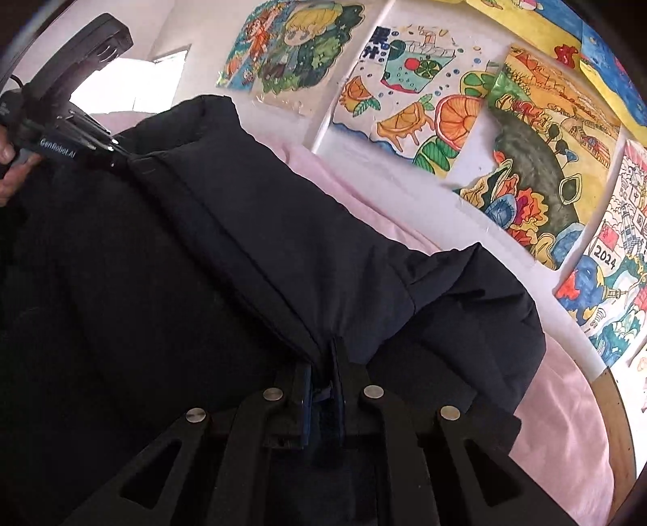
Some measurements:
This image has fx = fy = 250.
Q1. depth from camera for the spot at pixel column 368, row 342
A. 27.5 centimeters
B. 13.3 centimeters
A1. B

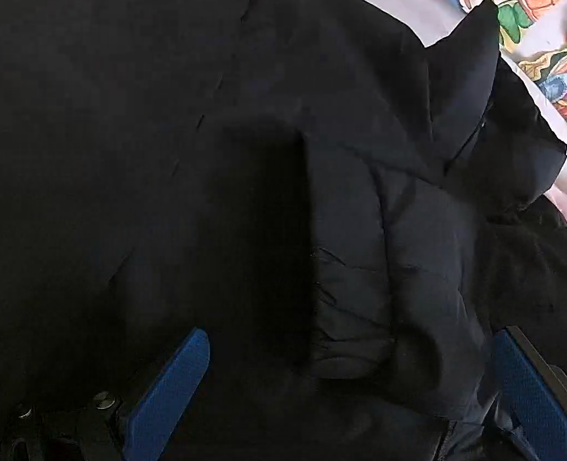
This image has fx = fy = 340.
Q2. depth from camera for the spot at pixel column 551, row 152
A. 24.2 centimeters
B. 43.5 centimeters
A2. A

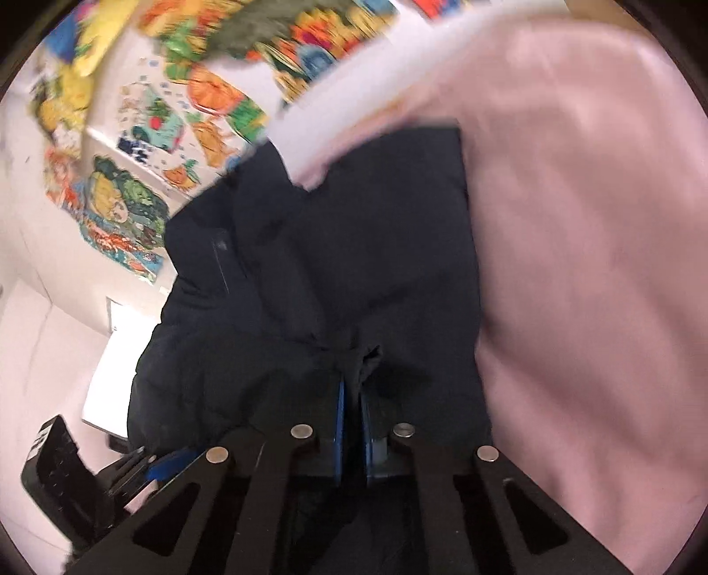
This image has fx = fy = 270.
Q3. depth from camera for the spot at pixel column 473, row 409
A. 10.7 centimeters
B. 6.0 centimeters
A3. A

